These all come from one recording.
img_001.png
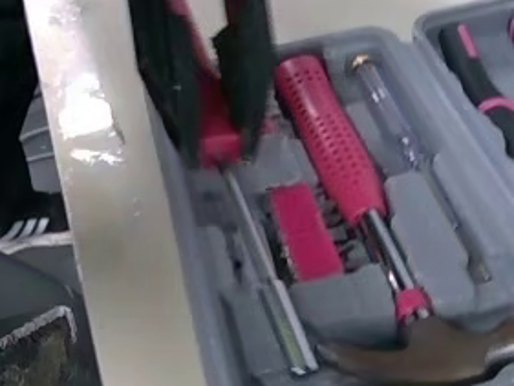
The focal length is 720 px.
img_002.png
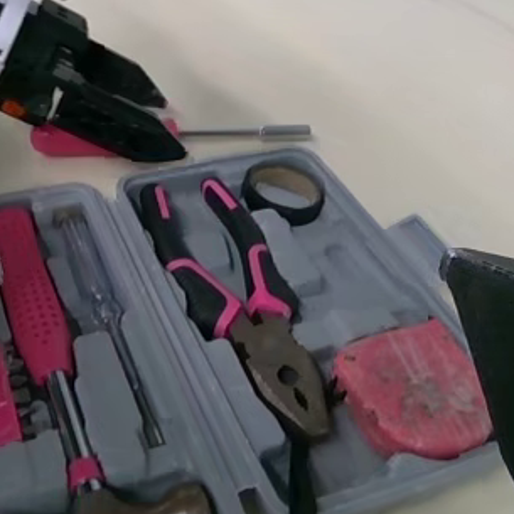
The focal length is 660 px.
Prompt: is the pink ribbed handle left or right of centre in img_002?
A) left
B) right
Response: A)

